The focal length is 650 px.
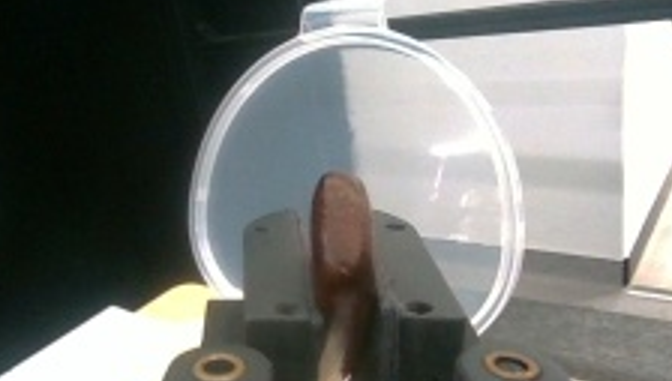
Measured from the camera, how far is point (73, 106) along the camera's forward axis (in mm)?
1311

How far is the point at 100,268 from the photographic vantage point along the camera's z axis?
1.404m

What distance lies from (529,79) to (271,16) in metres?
0.703

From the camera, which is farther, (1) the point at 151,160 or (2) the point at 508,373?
(1) the point at 151,160

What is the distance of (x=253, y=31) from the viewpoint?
1.465m

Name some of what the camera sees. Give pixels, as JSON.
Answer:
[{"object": "clear lid", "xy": [409, 139]}]

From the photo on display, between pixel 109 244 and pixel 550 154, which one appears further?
pixel 550 154

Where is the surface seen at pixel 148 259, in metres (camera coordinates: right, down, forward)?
(-0.448, 0.164, 1.511)

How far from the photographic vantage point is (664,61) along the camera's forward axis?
6.541 feet

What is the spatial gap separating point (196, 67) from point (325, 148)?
1.290m

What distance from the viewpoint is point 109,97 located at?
138.1 cm

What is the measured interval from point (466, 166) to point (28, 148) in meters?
1.193

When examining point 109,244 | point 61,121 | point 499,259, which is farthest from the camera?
point 109,244

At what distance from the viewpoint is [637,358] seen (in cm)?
155.2

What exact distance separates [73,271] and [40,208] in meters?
0.161

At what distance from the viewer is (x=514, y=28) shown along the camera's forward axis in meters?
1.113

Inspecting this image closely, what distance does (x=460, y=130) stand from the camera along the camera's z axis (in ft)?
0.793

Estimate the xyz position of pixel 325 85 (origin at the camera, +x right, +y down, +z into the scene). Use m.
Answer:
(-0.005, -0.044, 0.282)
